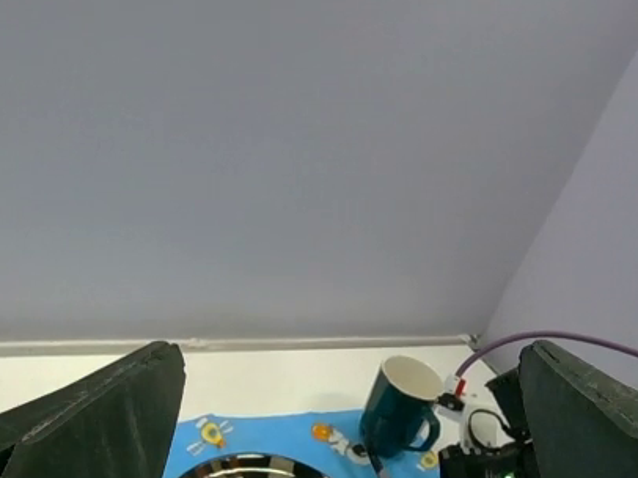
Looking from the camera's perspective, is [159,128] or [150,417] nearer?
[150,417]

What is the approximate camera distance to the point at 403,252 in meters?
0.932

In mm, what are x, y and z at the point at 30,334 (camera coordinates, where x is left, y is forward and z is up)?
(338, 746, -113)

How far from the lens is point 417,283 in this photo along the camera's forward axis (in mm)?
982

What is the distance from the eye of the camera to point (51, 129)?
25.08 inches

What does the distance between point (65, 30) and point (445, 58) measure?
0.432 metres

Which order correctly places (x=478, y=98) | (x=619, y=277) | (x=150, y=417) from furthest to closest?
(x=619, y=277) > (x=478, y=98) > (x=150, y=417)

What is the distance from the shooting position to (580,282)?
0.957 meters

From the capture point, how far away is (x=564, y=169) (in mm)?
979

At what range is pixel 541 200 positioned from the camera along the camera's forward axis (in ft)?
3.279

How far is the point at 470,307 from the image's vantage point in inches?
42.31

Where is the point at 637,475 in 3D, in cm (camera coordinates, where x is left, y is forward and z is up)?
(-4.5, 8.1, -3.3)

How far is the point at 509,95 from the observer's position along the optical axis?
0.851 metres

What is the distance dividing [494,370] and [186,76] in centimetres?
71.1

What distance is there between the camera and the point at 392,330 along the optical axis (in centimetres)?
102.1

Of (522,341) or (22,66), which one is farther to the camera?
(522,341)

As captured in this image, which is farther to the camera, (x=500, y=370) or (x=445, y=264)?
(x=500, y=370)

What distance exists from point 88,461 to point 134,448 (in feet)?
0.061

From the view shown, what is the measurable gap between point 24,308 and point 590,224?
0.807 m

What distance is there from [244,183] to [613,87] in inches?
23.30

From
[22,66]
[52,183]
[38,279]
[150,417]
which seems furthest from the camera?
[38,279]

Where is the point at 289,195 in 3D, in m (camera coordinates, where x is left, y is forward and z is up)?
(0.035, 0.793, 0.054)

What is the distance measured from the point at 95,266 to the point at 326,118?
321 mm
